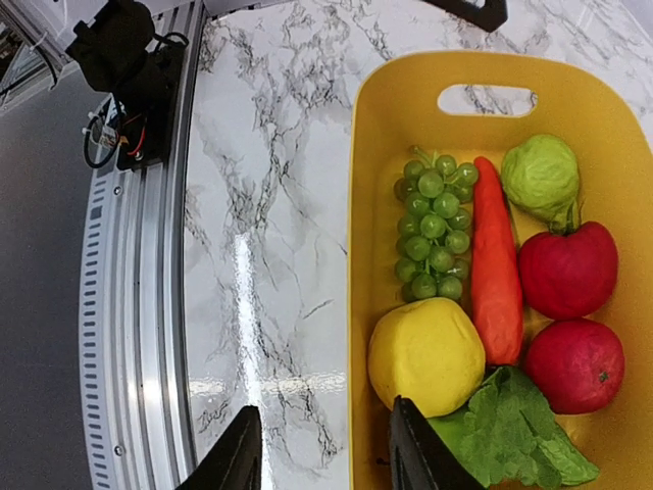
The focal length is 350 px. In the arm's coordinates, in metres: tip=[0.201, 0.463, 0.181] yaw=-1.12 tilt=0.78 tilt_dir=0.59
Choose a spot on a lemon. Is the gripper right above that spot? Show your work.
Lemon: at (423, 352)
Spot straight below the gripper: (351, 379)
Offset right in the image ≈ 0.044 m
Offset up in the image ≈ 0.018 m
Image right, in the arm's axes = (cos(yaw), sin(yaw)) = (cos(-1.12), sin(-1.12)) = (0.436, -0.900)
Image up, in the arm's axes = (-sin(yaw), cos(yaw)) = (0.900, 0.436)
Move = offset right × image right + offset up × image up = 0.044 × (0.436, -0.900) + 0.018 × (0.900, 0.436) = (0.035, -0.032) m
New position = tip + move = (0.201, 0.463) + (0.035, -0.032) = (0.236, 0.431) m
Length of the move = √(0.035² + (-0.032)²) = 0.047 m
Lined up (within 0.02 m)? 0.047 ≥ 0.02, so no
